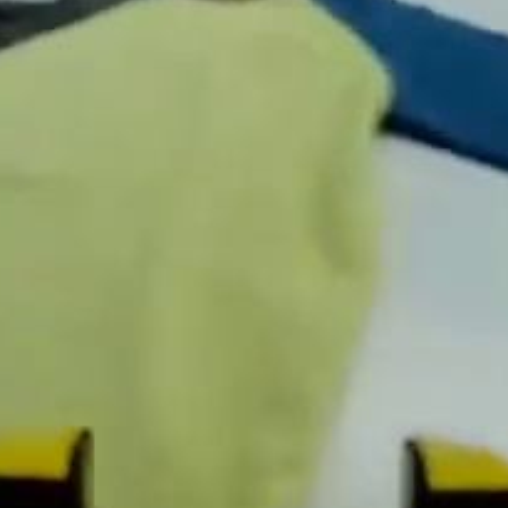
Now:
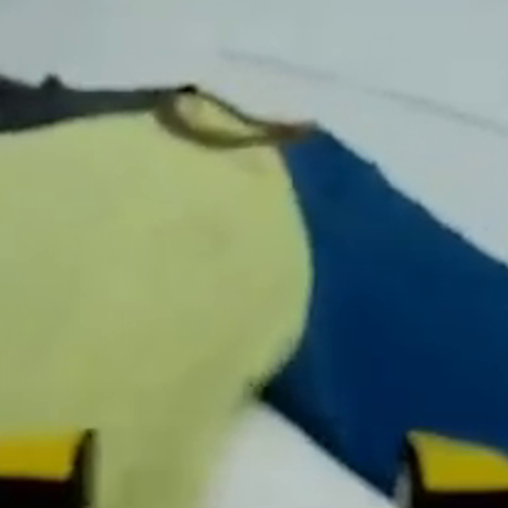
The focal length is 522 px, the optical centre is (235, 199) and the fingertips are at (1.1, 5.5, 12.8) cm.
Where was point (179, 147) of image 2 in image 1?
[215, 6]
